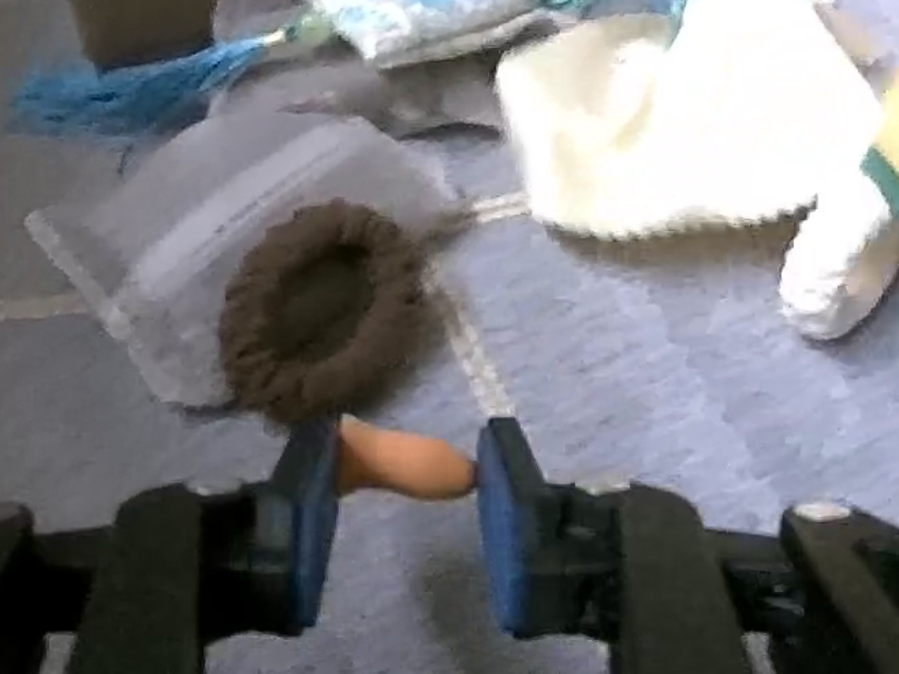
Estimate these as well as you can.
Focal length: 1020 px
[request] Is the brown scrunchie located at column 320, row 305 less wide than 17 millimetres?
(A) Yes
(B) No
[reply] B
[request] On the screen, to get to the cream cloth located at column 668, row 114, which vertical direction does the brown scrunchie located at column 320, row 305 need to take?
(A) down
(B) up
[reply] B
[request] The camera is staying still. Which way should the white scrunchie located at column 842, row 259 move so it's centred from side to side in the photo?
(A) left
(B) right
[reply] A
[request] Image-space vertical direction of the white scrunchie located at column 842, row 259 relative to the cream cloth located at column 668, row 114: up or down?
(A) down
(B) up
[reply] A
[request] In terms of the image's left and right, which way does the cream cloth located at column 668, row 114 go to reach the brown scrunchie located at column 320, row 305?
(A) left
(B) right
[reply] A
